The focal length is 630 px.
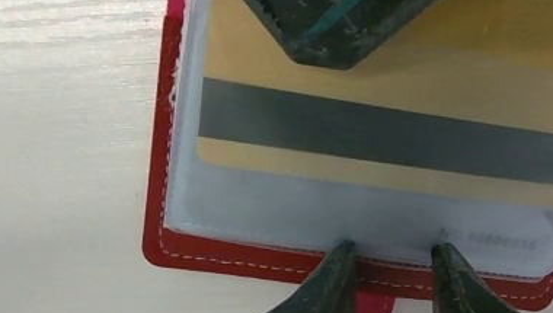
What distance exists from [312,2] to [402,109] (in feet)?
0.13

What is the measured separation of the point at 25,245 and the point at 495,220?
109 millimetres

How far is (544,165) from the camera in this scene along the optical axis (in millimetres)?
133

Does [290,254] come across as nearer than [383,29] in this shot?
No

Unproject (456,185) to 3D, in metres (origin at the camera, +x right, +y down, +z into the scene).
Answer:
(0.040, 0.006, 0.137)

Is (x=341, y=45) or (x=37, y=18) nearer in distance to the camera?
(x=341, y=45)

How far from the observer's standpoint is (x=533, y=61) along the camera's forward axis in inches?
4.77

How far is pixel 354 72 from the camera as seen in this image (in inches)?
4.96

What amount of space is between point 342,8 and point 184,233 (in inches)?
2.95

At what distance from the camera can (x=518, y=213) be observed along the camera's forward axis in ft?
0.46

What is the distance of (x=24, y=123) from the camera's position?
0.15 m

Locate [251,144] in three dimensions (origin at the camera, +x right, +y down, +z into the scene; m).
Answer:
(-0.005, -0.002, 0.135)

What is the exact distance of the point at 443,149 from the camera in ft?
0.43

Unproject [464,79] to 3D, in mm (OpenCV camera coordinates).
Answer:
(38, -16, 124)

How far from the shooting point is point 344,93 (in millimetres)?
128

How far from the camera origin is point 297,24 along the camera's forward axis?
0.10 m

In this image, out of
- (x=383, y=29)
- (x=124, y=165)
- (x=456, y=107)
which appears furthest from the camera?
(x=124, y=165)

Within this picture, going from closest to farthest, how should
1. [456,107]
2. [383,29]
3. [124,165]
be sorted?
[383,29]
[456,107]
[124,165]

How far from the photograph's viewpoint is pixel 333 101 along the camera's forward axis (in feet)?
0.42

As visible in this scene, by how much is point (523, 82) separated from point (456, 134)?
1.8cm

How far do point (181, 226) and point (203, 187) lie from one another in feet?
0.04

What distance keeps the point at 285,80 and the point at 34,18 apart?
5.2 centimetres

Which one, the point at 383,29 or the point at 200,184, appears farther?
the point at 200,184
